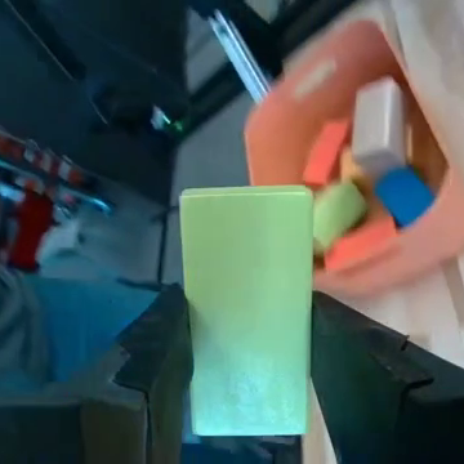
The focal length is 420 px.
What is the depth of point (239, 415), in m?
0.102
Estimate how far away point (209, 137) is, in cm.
66.8
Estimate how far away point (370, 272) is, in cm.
27.4
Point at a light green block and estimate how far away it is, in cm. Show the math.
Pixel: (248, 297)
Endpoints: (246, 187), (246, 435)
Span in pixels = 435 - 187 = 248 px
True span ≈ 6.1 cm
Distance = focal length · true span / span in pixels = 420 · 6.1 / 248 = 10.3 cm
